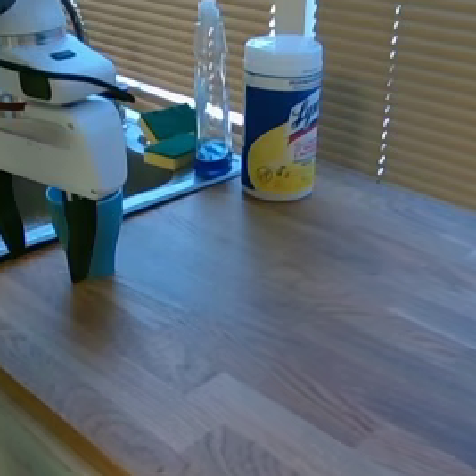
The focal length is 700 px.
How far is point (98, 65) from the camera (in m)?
0.551
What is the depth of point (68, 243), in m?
0.626
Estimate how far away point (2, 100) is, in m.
0.566
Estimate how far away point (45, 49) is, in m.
0.542
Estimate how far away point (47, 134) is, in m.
0.572
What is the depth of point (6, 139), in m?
0.603
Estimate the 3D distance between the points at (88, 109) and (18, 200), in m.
0.170
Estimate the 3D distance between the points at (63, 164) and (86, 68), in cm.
7.9
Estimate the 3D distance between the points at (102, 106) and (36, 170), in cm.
8.8
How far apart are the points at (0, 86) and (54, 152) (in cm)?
6.4
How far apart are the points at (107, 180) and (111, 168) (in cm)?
1.0
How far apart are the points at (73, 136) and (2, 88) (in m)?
0.065
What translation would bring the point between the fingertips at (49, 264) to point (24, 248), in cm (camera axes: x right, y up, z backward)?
-3.0, 1.7, -2.1
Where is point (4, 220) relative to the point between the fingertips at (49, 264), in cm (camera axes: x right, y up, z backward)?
-4.0, 4.2, 0.9
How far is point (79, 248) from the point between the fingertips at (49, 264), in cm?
6.5
